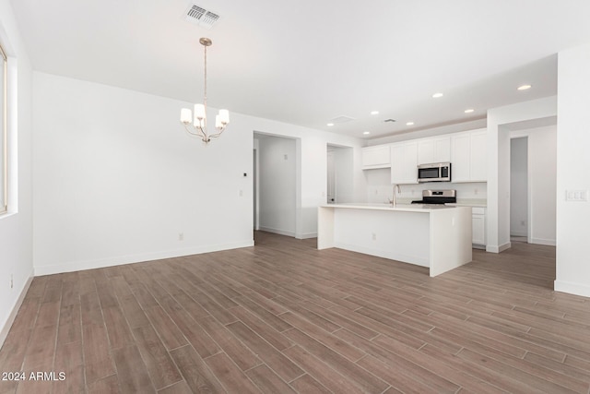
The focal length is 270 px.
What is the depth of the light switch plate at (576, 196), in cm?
292.8
